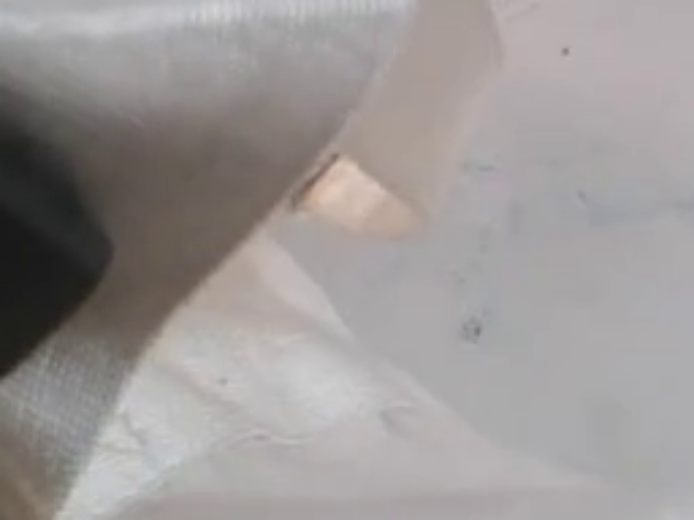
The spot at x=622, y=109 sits 40.5 centimeters from the camera.
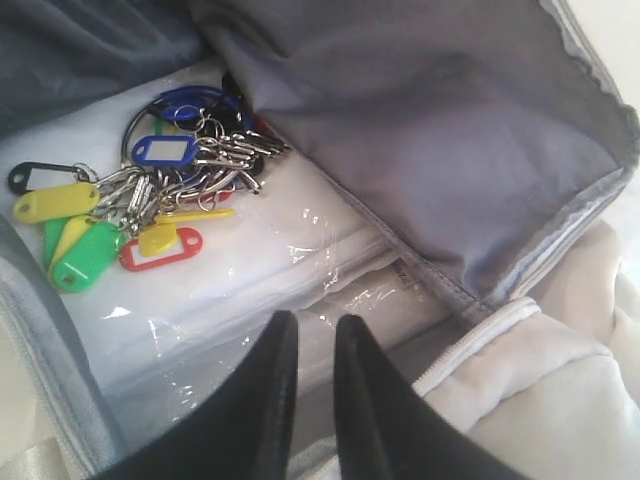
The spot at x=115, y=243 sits 28.8 centimeters from the camera.
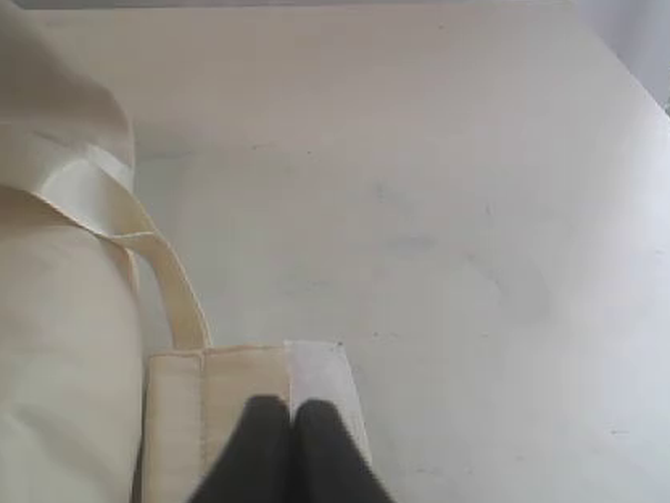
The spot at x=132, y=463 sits 27.7 centimeters from the camera.
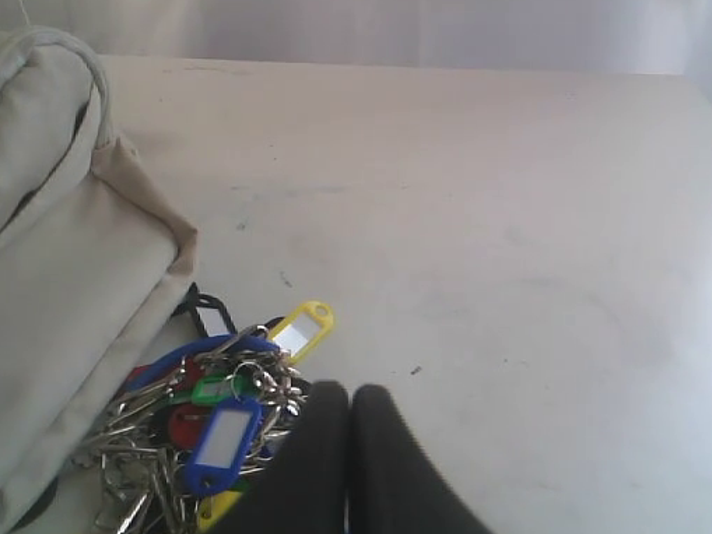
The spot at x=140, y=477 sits 29.3 centimeters from the camera.
